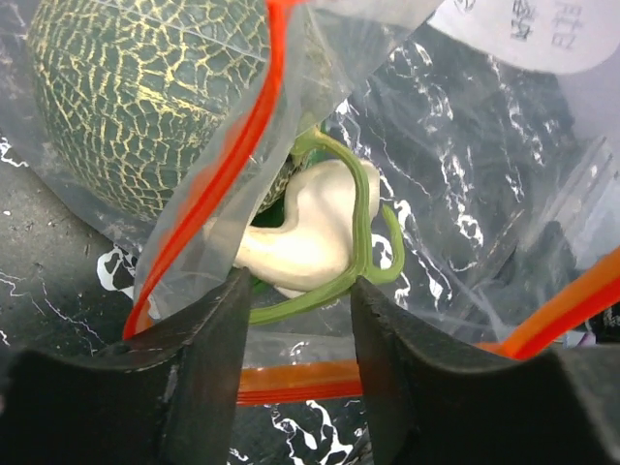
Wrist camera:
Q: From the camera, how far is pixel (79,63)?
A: 12.8 cm
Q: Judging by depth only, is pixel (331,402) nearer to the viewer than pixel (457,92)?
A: yep
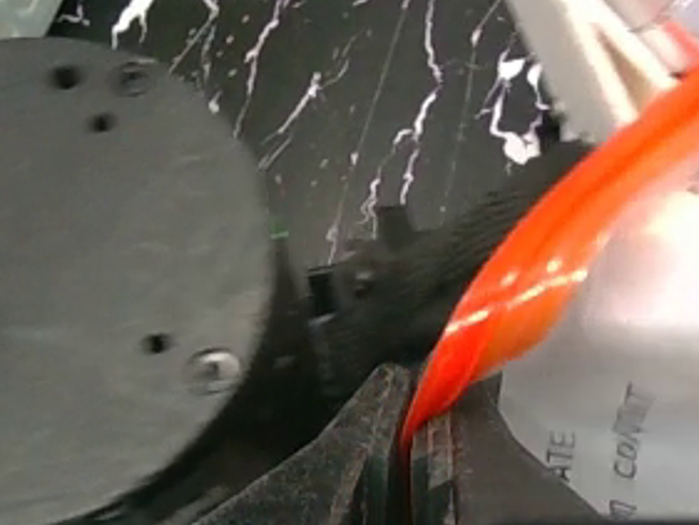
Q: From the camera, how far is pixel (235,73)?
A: 39.9 cm
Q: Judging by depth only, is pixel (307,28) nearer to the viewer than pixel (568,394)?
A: nope
